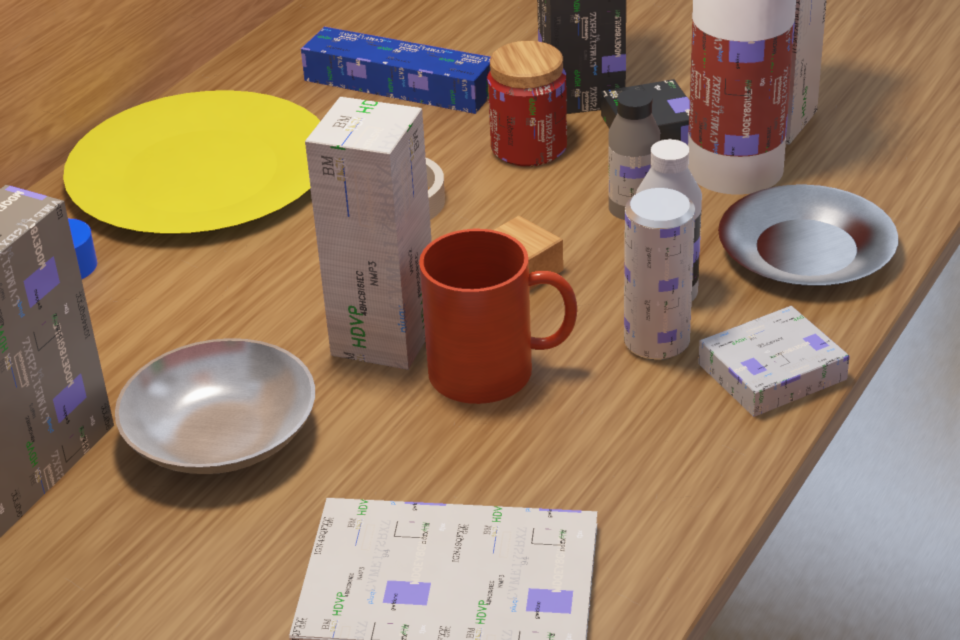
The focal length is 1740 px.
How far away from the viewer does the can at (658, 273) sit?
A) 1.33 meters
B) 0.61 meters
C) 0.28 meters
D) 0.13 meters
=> A)
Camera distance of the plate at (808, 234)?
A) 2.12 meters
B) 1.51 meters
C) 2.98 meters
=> B)
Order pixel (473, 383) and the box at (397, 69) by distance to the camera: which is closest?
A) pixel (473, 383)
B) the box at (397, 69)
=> A)
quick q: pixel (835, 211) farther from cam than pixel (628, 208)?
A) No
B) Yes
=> B)
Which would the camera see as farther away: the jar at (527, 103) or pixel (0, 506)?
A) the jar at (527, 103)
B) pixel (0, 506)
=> A)
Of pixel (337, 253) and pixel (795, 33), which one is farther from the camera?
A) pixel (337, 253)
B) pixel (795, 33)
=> B)
